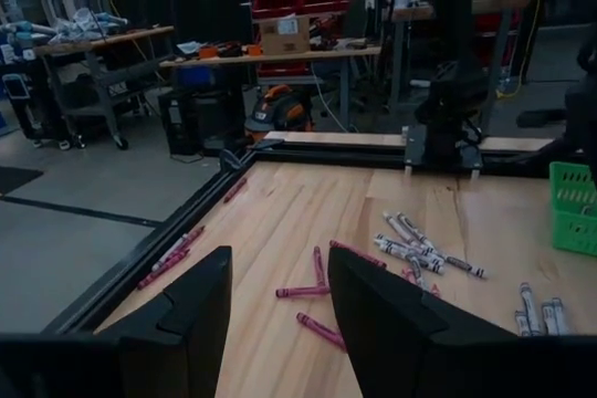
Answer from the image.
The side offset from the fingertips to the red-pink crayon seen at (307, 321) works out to 5 cm right.
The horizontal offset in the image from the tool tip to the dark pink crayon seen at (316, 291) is 6 cm right.
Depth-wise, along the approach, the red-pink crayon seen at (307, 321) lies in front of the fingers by 22 cm.
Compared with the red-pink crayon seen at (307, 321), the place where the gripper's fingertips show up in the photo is higher.
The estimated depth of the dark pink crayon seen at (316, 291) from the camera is 42 cm.
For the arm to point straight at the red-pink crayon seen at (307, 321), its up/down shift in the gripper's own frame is 19 cm down.
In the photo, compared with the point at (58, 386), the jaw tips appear higher.
